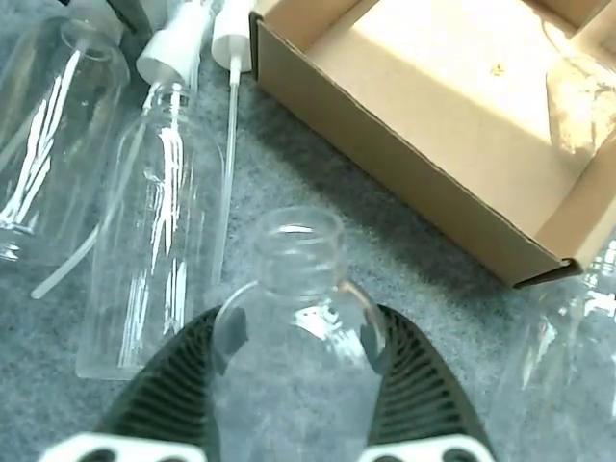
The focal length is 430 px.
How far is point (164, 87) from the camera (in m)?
0.189
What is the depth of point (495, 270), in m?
0.183
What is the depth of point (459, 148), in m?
0.204
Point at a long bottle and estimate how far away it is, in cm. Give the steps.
Pixel: (152, 274)
Opposite edges: (100, 225), (214, 244)
Size in pixels = √((214 − 100)² + (244 − 225)²) = 116 px
Actual size ≈ 4.4 cm
Distance from the camera = focal length × actual size ÷ size in pixels = 430 × 4.4 ÷ 116 = 16.3 cm
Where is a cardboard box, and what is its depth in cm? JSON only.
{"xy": [426, 90], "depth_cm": 21.3}
